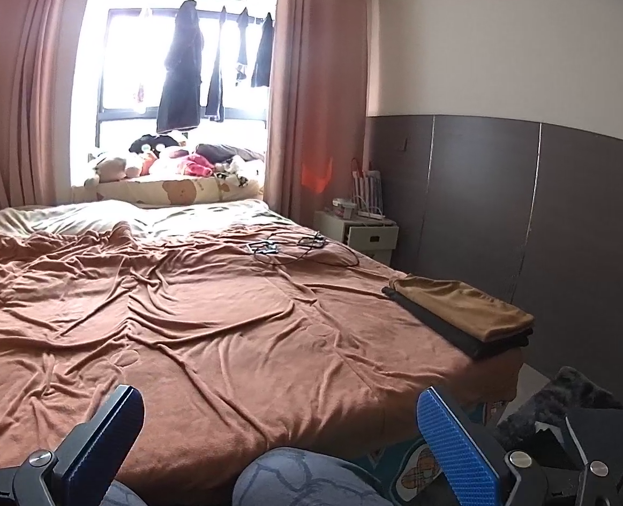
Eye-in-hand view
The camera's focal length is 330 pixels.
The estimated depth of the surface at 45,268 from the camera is 78.1 centimetres.
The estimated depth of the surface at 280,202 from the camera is 216.5 centimetres.
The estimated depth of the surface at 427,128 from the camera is 194.7 centimetres.
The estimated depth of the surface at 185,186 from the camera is 193.7 centimetres.
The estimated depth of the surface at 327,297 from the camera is 85.4 centimetres.
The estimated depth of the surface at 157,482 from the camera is 28.7 centimetres.
